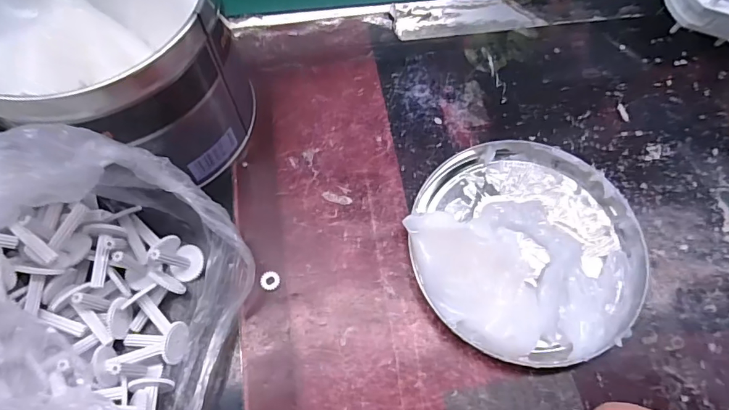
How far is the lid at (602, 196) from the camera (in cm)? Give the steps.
Endpoints: (408, 251), (648, 251)
True size ≈ 13.3 cm
Apparent size = 648 - 408 = 240 px
Focal length ≈ 460 px
Distance from the camera = focal length * true size / apparent size = 460 * 13.3 / 240 = 25.5 cm
